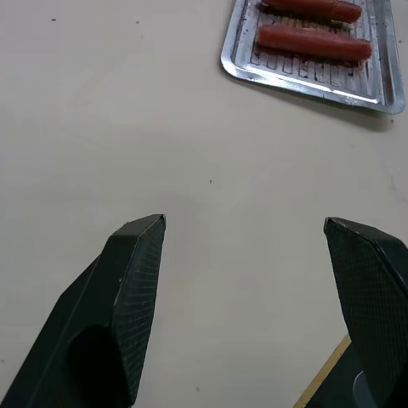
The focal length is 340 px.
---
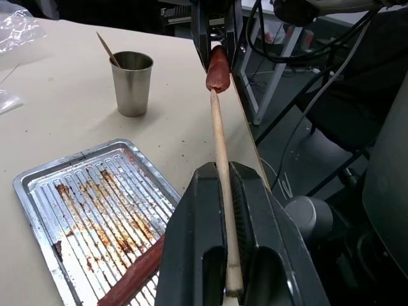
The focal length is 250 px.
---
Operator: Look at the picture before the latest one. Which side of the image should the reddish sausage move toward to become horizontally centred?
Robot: left
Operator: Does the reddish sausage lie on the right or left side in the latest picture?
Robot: left
